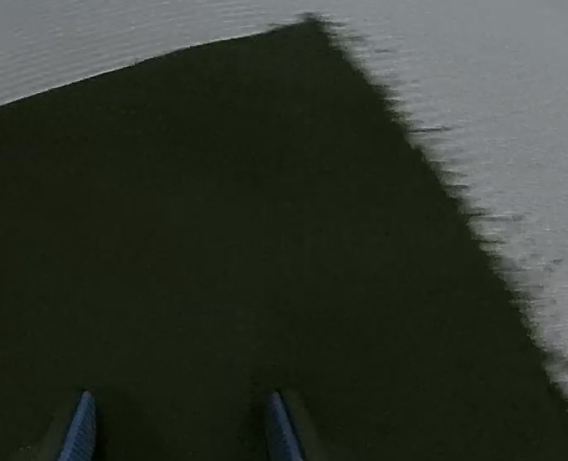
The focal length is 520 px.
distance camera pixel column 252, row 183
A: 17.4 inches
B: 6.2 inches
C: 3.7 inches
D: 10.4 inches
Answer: B
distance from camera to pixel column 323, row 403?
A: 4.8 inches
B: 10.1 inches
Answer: A
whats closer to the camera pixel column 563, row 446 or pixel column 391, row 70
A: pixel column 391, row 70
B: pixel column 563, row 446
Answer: B
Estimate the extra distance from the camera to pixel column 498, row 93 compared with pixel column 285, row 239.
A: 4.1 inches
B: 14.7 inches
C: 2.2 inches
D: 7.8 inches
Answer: C
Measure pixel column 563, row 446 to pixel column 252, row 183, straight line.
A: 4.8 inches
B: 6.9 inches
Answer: A
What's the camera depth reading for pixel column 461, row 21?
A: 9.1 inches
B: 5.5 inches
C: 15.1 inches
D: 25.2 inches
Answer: A
